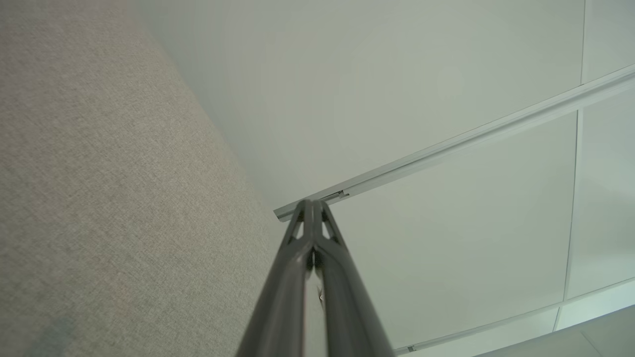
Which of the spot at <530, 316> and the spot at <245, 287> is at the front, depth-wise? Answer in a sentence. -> It looks like the spot at <245, 287> is nearer.
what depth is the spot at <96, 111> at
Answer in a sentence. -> It's about 19.8 centimetres away.
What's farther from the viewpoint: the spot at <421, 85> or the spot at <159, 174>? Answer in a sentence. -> I'd go with the spot at <421, 85>.
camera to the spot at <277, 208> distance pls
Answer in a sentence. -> Its depth is about 81.7 centimetres.
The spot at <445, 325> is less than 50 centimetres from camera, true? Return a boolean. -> False
